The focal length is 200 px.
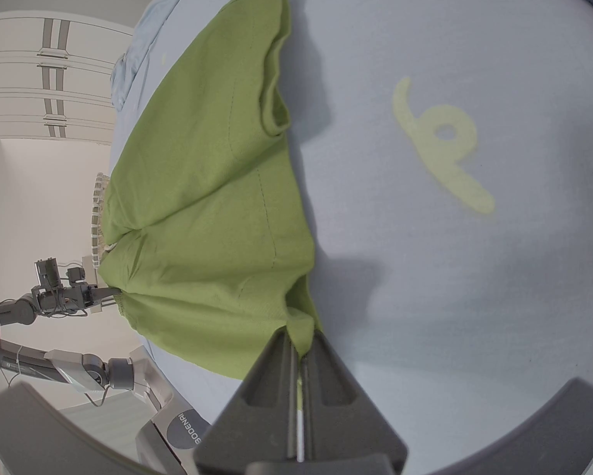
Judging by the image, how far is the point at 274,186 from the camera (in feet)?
0.291

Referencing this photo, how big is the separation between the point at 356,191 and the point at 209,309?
109 millimetres

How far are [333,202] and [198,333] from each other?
13.5 centimetres

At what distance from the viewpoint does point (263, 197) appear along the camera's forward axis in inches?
3.66

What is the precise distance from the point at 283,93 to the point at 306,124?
2.6 cm

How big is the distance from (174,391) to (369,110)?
470mm

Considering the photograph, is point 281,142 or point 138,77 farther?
point 138,77

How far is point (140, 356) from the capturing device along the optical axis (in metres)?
0.386

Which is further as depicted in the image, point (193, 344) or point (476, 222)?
point (193, 344)

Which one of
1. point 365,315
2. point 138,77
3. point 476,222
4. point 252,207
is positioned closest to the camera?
point 476,222

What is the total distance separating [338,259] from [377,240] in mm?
17

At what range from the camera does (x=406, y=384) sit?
0.199 feet

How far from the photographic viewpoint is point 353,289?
7.3 cm

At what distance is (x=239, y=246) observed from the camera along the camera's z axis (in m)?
0.105

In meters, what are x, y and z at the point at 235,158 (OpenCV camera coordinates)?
(-0.029, -0.037, 0.088)

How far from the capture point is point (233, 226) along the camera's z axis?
106 millimetres

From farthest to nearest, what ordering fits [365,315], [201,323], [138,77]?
1. [138,77]
2. [201,323]
3. [365,315]

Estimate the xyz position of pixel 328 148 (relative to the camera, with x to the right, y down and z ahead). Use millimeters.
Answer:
(13, -35, 74)

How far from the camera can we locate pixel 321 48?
0.070m

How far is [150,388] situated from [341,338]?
21.28 inches

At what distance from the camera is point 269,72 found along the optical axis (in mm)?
72

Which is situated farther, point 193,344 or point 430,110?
point 193,344

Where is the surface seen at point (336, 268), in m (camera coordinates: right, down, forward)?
(0.015, 0.012, 0.077)
